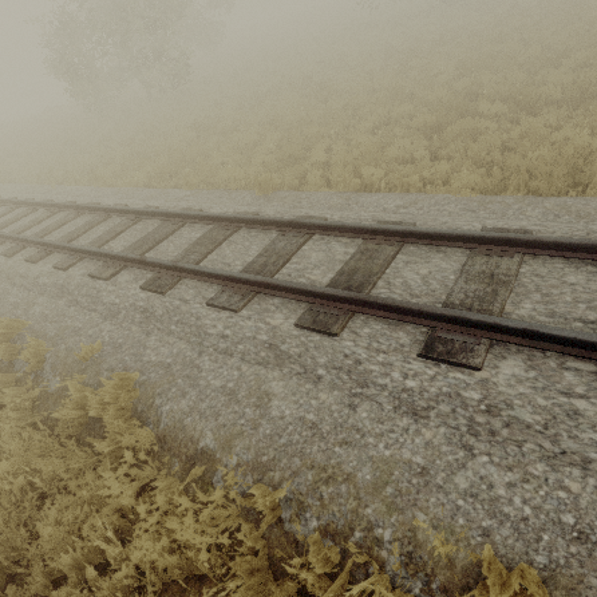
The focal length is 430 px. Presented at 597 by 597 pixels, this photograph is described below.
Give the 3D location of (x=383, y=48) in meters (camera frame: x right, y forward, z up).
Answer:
(3.75, 20.39, 11.41)

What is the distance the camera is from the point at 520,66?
1348cm

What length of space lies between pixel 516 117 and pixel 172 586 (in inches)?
440

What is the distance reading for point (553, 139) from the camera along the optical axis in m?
8.35

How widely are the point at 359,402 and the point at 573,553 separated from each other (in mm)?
1803

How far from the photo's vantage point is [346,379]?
430 cm

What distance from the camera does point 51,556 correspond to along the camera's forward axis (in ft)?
11.2

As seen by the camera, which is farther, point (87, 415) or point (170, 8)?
point (170, 8)

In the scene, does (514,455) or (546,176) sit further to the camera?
(546,176)

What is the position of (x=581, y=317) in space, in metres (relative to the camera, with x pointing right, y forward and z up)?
(2.61, 4.34, -0.19)

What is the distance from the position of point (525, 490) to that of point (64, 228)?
9.58m

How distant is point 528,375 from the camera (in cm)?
389

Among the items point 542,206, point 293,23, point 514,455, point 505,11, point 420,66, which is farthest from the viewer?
point 293,23

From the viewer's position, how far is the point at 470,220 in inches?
245

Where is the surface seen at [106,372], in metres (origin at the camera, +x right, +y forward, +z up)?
(-2.44, 5.15, -0.94)

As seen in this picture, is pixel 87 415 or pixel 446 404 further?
pixel 87 415

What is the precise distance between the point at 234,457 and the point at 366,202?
5.07 meters

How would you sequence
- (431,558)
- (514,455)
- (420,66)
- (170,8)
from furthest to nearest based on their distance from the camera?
(170,8), (420,66), (514,455), (431,558)

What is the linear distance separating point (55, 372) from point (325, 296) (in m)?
3.83

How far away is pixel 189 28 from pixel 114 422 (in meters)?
31.7

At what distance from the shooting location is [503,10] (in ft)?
70.9

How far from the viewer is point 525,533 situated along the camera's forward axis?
3.03 m

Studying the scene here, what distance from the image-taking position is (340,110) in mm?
13342
